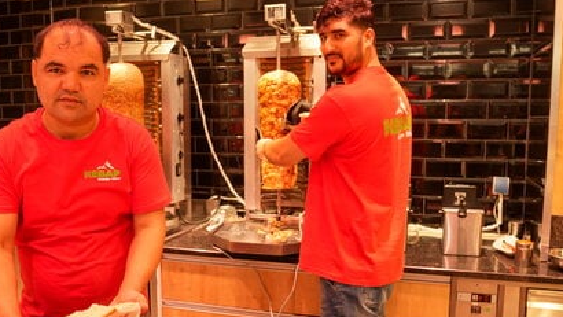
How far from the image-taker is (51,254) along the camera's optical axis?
1665 millimetres

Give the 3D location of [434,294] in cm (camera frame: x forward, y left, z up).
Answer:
(248, -68, -60)

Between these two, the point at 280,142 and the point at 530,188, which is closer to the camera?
the point at 280,142

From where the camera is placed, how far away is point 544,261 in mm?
2560

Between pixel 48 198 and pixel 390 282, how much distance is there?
1.30 m

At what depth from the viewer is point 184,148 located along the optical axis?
129 inches

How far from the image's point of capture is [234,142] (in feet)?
11.6

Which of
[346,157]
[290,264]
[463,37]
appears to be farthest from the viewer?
[463,37]

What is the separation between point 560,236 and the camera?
2673 mm

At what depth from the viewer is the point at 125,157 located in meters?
1.71

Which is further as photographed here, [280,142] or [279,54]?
[279,54]

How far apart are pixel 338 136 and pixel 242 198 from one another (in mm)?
1478

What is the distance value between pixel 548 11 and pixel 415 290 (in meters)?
1.45

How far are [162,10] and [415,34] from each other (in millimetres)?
1582

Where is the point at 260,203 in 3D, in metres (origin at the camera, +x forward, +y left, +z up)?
(2.95, 0.12, -0.24)

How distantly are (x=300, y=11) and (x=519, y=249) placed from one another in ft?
5.90

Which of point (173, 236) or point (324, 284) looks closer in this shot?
point (324, 284)

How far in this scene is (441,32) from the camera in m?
3.20

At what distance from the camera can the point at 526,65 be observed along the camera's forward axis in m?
3.10

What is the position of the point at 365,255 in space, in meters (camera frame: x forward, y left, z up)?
(2.14, -0.32, -0.38)

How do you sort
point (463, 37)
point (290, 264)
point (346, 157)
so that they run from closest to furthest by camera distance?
point (346, 157), point (290, 264), point (463, 37)

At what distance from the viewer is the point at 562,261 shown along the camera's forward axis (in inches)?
94.8

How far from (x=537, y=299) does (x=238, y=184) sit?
72.6 inches
